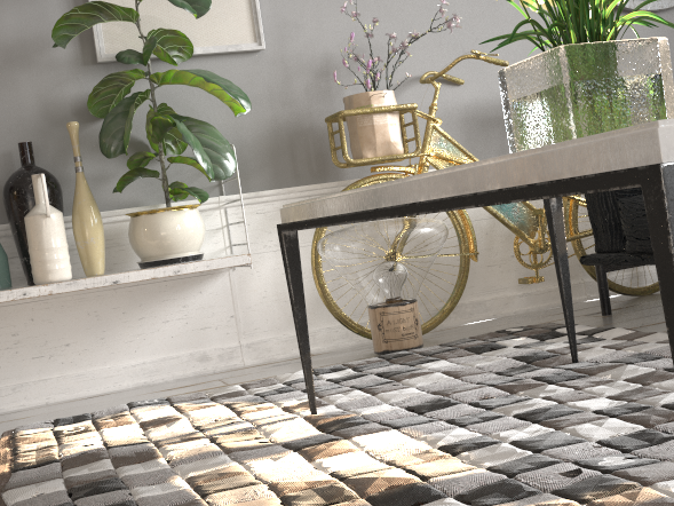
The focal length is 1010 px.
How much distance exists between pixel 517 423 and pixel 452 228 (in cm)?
193

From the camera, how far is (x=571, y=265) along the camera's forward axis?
13.1 feet

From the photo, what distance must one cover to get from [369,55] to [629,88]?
2194 mm

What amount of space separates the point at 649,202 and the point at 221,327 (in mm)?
2706

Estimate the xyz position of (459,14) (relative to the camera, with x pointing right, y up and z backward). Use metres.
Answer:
(0.47, 0.92, -3.86)

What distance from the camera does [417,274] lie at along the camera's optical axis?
10.5 ft

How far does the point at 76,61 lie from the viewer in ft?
11.2

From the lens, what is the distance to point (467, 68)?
3864mm

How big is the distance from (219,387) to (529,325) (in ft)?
3.35

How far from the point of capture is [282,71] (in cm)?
364

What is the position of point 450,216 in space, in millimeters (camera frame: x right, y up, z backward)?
(408, 130, -3620)

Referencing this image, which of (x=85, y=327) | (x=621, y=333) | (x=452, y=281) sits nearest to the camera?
(x=621, y=333)

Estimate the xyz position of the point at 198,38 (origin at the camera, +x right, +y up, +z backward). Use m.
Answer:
(-0.48, 0.74, -3.53)

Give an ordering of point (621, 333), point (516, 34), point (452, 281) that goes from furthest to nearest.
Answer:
point (452, 281) > point (621, 333) > point (516, 34)

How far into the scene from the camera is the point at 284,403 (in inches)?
101

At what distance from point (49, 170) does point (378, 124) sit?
1102 millimetres

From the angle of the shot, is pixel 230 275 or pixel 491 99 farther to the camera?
pixel 491 99

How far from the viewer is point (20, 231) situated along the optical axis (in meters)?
3.21

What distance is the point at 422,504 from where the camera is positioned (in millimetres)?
1532

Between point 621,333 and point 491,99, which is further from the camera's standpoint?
point 491,99

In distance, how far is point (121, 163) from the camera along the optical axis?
3.47 m

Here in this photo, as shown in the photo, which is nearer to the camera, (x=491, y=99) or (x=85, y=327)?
(x=85, y=327)

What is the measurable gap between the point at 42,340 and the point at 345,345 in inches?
40.7
